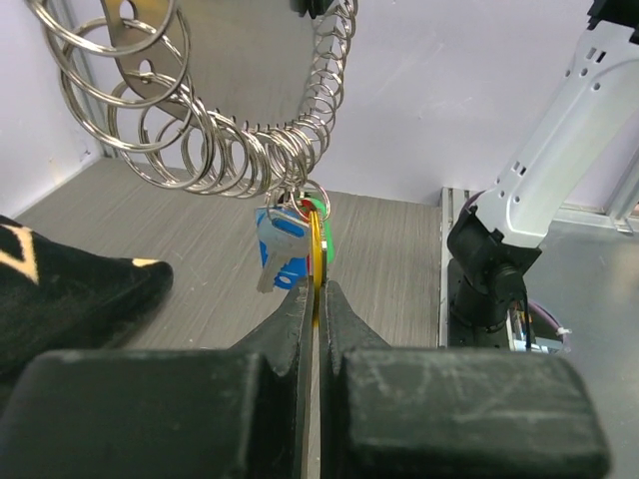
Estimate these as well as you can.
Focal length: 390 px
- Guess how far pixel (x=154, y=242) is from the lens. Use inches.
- About 24.2 inches
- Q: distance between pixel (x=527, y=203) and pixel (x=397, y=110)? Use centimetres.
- About 37.4 centimetres
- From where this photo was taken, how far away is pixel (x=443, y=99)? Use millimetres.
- About 652 millimetres
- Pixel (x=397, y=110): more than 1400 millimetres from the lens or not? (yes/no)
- No
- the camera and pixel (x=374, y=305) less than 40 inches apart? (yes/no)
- Yes
